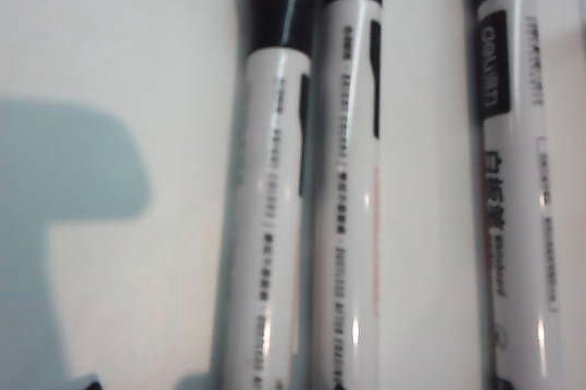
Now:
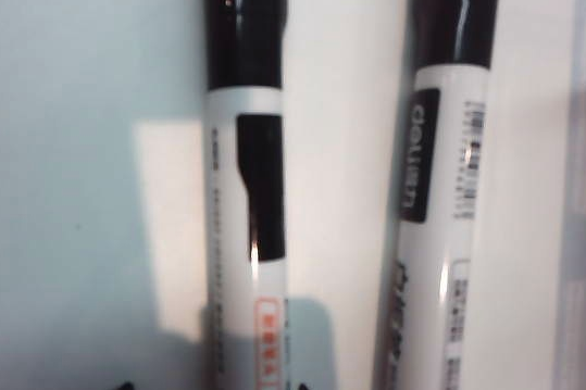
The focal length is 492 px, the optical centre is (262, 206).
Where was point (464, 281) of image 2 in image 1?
[546, 155]
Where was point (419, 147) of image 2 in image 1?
[494, 56]
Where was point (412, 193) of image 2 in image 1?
[494, 93]
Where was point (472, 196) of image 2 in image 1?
[541, 87]
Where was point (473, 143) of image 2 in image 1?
[535, 48]
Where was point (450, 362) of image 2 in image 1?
[547, 220]
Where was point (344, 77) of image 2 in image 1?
[424, 12]
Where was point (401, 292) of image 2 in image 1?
[496, 173]
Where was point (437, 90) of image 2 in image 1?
[503, 11]
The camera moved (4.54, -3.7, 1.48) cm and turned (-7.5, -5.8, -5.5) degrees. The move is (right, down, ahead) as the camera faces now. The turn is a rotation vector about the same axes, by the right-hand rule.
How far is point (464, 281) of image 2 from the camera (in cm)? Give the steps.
In image 1: (546, 155)
Lens distortion: small
Without the rotation = (546, 155) rotated by (7.5, 5.8, 5.5) degrees = (631, 116)
Parallax in x = 631 − 464 = 167 px
Pixels from centre = 631 − 262 = 369 px
Depth = (focal length × move right − pixels from centre × move ahead) ÷ parallax = (492 × 4.54 − 369 × 1.48) ÷ 167 = (2233.68 − 546.12) ÷ 167 = 1687.56 ÷ 167 = 10.1 cm
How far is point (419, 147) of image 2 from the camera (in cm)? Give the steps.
In image 1: (494, 56)
Lens distortion: small
Without the rotation = (494, 56) rotated by (7.5, 5.8, 5.5) degrees = (590, 0)
Parallax in x = 590 − 419 = 171 px
Pixels from centre = 590 − 262 = 328 px
Depth = (focal length × move right − pixels from centre × move ahead) ÷ parallax = (492 × 4.54 − 328 × 1.48) ÷ 171 = (2233.68 − 485.44) ÷ 171 = 1748.24 ÷ 171 = 10.2 cm
